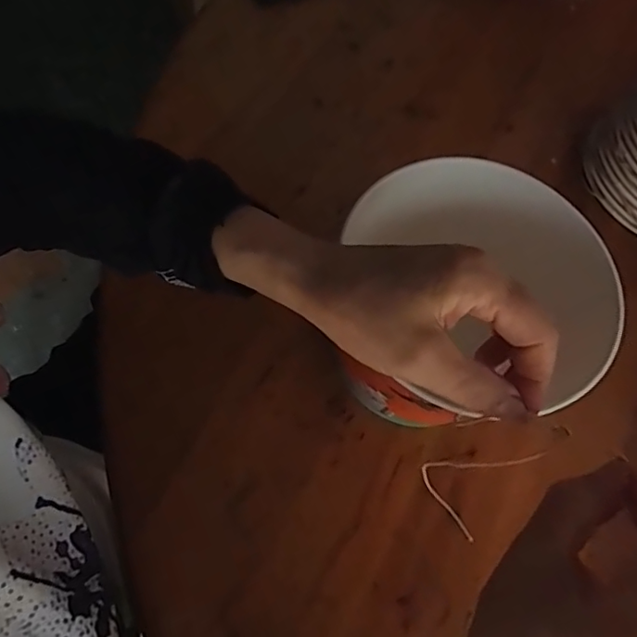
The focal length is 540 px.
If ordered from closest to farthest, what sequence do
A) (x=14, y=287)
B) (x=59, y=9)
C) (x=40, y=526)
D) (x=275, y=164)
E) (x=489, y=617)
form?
(x=489, y=617), (x=40, y=526), (x=275, y=164), (x=14, y=287), (x=59, y=9)

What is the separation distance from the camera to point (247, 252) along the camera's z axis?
0.259 meters

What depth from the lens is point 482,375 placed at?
0.241 meters

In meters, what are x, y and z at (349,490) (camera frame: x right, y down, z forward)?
(0.020, 0.119, 0.398)

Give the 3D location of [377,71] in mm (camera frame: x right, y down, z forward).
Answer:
(62, -261, 552)

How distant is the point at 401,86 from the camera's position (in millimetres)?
552

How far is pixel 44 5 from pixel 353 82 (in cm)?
131.0

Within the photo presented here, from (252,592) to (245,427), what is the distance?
105mm

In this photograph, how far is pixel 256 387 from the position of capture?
0.423m

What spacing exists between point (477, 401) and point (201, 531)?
23.1 centimetres

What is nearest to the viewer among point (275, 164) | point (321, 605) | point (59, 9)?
point (321, 605)

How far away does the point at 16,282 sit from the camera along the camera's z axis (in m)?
1.141

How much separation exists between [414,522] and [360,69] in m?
0.428

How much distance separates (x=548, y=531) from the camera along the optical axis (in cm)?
24.2

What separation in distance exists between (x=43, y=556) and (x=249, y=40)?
48.9 centimetres

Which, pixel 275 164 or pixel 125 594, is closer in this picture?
pixel 125 594

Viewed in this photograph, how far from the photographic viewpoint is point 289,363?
16.92 inches

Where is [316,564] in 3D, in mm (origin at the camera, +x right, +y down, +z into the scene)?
(-3, 161, 380)

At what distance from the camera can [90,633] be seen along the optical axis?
26.8 cm

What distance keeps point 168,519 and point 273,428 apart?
0.096m

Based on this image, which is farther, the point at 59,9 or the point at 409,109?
the point at 59,9

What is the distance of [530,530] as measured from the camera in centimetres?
24.7

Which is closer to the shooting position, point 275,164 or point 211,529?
point 211,529
